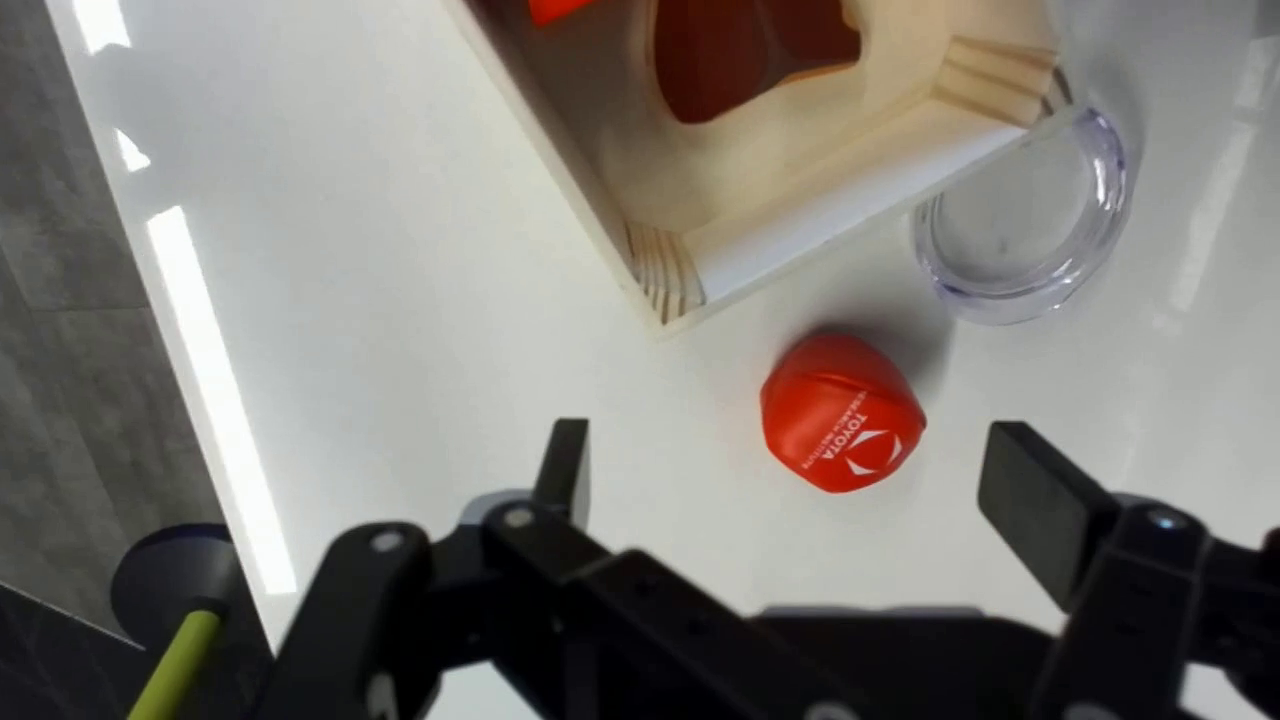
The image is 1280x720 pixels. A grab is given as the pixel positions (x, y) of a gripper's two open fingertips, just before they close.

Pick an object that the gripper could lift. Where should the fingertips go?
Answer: [[742, 448], [918, 346]]

